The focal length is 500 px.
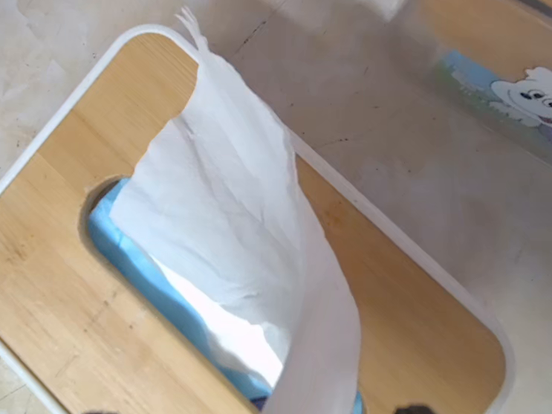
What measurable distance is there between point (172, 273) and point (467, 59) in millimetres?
137

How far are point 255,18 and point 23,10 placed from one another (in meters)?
0.121

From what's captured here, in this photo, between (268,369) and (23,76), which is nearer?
(268,369)

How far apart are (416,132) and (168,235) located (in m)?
0.136

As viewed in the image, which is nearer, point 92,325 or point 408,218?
point 92,325

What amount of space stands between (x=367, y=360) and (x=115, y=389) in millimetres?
86

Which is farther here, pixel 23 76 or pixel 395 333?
pixel 23 76

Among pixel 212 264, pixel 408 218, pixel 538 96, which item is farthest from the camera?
pixel 408 218

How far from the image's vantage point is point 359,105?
243mm

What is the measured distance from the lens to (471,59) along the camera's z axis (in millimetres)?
196

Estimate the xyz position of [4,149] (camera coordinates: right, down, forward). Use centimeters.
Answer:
(-13.8, -2.7, 24.3)

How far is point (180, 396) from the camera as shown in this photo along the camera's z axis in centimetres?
17.2

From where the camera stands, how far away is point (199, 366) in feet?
0.564

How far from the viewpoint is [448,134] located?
24.3 centimetres

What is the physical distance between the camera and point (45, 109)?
24.4cm

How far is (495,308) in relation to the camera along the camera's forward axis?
0.792 ft

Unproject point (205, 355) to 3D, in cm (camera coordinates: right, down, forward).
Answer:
(-2.5, 4.7, 17.5)

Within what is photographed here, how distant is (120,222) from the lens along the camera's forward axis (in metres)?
0.169

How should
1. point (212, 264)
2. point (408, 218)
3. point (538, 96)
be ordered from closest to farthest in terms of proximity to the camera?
1. point (212, 264)
2. point (538, 96)
3. point (408, 218)

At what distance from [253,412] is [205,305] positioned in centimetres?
3.7

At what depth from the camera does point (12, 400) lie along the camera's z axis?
0.785ft

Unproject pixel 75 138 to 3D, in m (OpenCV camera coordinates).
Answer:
(-0.073, -0.024, 0.176)
